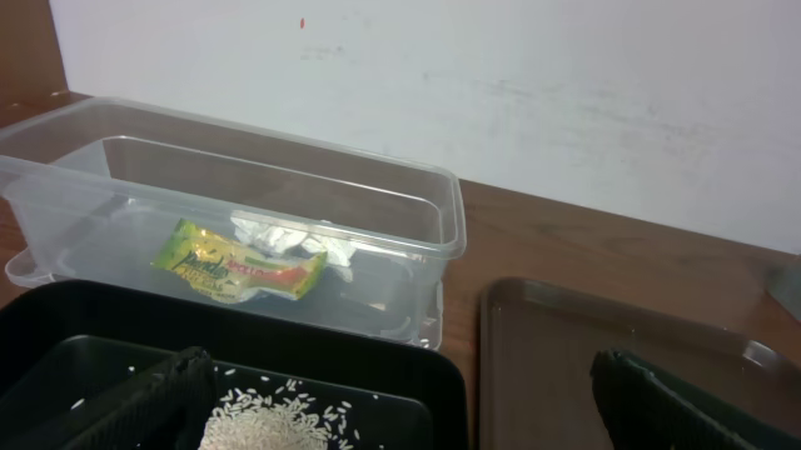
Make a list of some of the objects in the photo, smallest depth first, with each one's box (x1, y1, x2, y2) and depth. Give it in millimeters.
- white rice pile: [199, 389, 353, 450]; 237 mm
- clear plastic container: [0, 99, 466, 342]; 242 mm
- black plastic tray: [0, 281, 467, 450]; 255 mm
- white crumpled wrapper: [230, 216, 357, 282]; 264 mm
- yellow green snack packet: [153, 219, 327, 304]; 280 mm
- brown tray: [479, 279, 801, 450]; 345 mm

